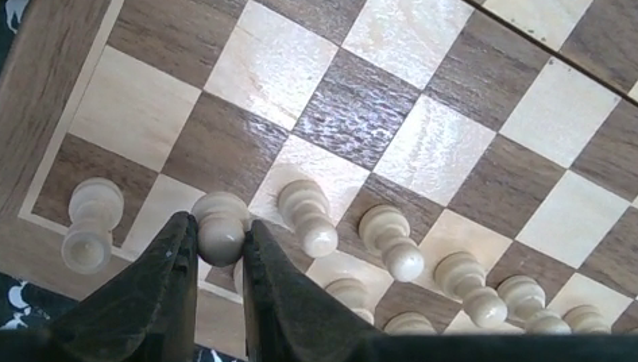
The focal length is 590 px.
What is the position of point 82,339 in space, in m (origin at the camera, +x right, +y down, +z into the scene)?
(-0.029, 0.020, 0.070)

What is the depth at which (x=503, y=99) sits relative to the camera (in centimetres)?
19.3

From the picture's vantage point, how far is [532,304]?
21.7cm

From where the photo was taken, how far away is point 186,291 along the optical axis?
99 millimetres

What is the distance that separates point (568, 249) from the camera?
0.224m

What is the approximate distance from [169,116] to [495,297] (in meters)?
0.117

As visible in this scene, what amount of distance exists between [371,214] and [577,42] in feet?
0.269

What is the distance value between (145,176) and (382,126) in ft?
0.248

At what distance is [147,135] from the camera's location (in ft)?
0.559

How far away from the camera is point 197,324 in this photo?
203 mm

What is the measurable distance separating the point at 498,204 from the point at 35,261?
156 millimetres

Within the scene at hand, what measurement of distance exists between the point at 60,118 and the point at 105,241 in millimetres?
42

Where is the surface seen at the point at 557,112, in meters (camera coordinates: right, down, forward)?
(0.075, -0.022, 0.199)

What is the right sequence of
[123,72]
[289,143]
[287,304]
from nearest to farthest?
[287,304]
[123,72]
[289,143]

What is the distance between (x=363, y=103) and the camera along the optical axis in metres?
0.183

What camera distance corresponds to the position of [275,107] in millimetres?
176

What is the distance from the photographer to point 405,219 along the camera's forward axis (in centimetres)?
20.3

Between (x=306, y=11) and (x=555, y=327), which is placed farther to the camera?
(x=555, y=327)

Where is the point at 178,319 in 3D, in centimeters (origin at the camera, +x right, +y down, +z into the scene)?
(-2.1, 2.1, 8.6)

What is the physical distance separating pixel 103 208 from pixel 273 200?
0.054 meters

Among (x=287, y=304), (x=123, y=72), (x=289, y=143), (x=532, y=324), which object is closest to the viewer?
(x=287, y=304)

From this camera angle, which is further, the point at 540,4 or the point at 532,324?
the point at 532,324

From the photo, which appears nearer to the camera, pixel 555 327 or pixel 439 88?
pixel 439 88
